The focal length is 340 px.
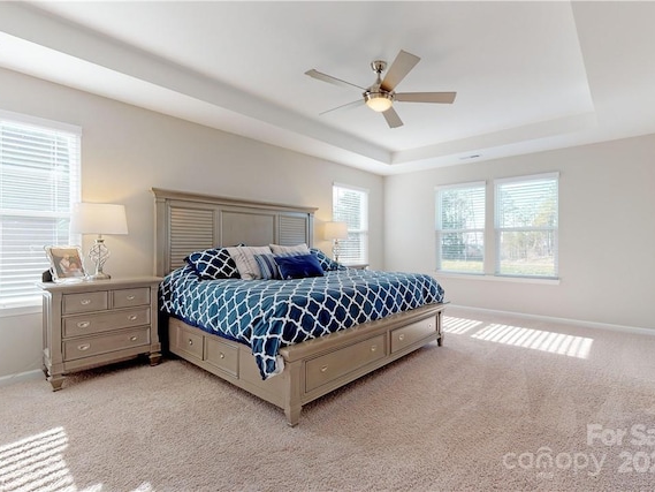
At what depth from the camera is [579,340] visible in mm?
3873

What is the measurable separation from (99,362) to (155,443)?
4.19 feet

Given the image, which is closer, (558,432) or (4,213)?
(558,432)

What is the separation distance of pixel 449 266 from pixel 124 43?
207 inches

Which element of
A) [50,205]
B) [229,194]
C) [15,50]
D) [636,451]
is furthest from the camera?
[229,194]

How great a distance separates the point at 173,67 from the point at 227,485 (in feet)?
10.7

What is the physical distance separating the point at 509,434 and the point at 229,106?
3666mm

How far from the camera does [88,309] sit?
2820 millimetres

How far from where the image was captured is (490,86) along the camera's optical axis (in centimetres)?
340

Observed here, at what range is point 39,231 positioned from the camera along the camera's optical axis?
3.02m

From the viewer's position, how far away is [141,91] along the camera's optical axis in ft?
10.4

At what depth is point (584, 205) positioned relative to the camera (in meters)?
4.52

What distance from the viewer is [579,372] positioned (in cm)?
292

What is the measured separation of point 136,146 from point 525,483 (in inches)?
161

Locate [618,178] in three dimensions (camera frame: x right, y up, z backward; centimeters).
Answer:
(374, 87, -427)

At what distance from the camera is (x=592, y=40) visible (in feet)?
7.42

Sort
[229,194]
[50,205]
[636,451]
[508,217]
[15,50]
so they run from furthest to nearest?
[508,217] > [229,194] > [50,205] > [15,50] > [636,451]

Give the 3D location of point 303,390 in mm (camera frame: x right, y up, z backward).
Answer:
(-156, -941, -2242)

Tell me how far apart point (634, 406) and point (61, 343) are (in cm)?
422

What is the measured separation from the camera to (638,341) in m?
3.82

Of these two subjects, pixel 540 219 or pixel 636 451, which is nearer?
pixel 636 451

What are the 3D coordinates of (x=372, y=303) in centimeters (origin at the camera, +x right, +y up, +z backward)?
(38, -48, -284)

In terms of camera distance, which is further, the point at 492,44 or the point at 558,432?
the point at 492,44
